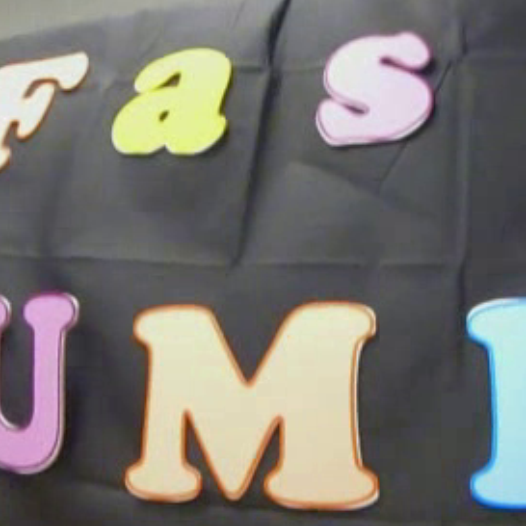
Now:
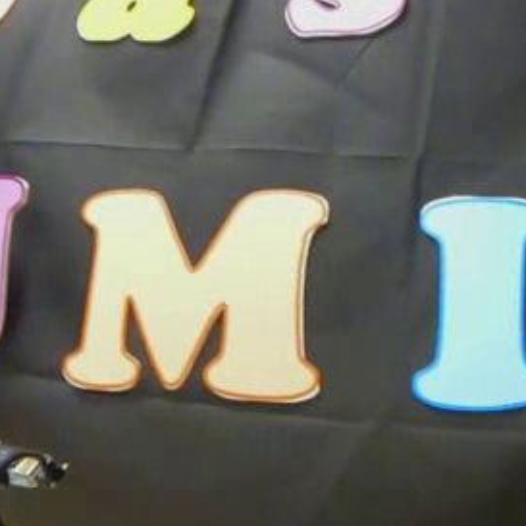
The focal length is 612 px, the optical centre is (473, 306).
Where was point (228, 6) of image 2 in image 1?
[259, 114]
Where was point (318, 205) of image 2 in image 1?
[366, 316]
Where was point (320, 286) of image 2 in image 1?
[373, 395]
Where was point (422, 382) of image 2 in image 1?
[480, 482]
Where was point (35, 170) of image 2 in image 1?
[84, 286]
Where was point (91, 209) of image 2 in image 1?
[143, 325]
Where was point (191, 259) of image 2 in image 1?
[245, 373]
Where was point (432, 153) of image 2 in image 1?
[473, 256]
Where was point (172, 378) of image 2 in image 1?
[233, 488]
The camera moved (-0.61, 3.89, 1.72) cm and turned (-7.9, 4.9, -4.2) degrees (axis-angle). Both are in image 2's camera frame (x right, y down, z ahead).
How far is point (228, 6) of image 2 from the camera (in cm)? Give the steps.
In image 1: (259, 114)
Lens distortion: too large to triangulate
Depth by eye ≈ 83.1 cm
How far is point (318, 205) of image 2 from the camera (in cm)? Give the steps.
In image 1: (366, 316)
Lens distortion: too large to triangulate
Depth by eye ≈ 78.0 cm
